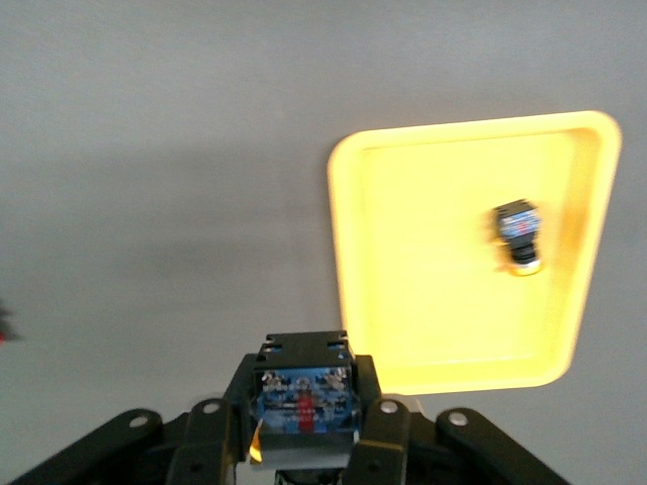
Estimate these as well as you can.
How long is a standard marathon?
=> About 42.2 km.
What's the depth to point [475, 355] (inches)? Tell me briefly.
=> Roughly 19.7 inches from the viewpoint.
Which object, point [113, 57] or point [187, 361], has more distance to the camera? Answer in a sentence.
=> That's point [187, 361].
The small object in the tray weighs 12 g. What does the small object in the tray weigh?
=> 12 g.
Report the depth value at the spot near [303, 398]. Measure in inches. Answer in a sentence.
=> It's about 5.2 inches away.
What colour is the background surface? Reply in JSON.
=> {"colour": "grey"}
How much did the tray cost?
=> Can't tell from the photo.
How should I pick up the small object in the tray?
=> Grip it gently by its sides and lift it straight up.
